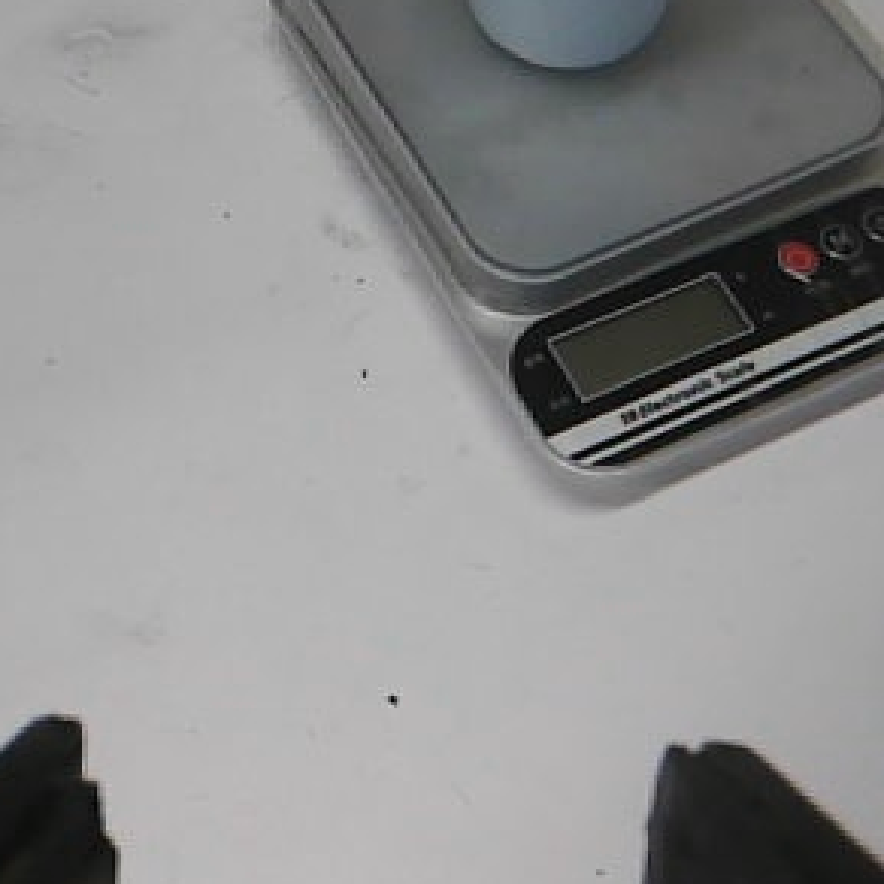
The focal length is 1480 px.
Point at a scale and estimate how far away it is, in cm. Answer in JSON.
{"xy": [688, 243], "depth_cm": 40.8}
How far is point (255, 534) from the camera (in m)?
0.392
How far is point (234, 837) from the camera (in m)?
0.355
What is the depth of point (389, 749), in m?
0.367
